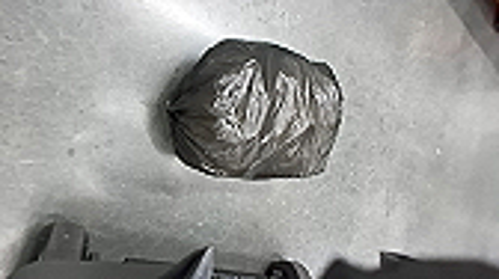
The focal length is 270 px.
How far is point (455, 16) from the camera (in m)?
1.22
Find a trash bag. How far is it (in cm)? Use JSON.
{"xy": [256, 105], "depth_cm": 46.8}
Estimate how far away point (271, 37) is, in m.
0.73
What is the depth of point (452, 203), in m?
1.43
